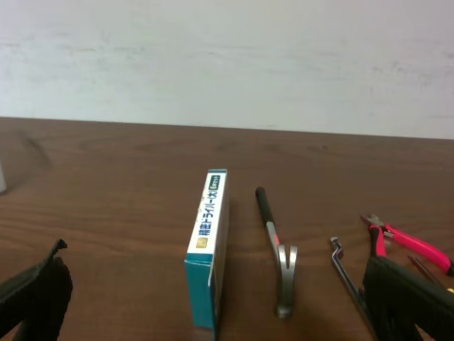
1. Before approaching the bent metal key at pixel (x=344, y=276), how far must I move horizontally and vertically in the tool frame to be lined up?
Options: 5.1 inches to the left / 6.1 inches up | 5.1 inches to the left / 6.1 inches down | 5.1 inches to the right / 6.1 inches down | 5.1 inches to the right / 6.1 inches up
5.1 inches to the right / 6.1 inches down
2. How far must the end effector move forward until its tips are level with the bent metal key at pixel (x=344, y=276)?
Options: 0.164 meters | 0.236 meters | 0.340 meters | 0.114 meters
0.164 meters
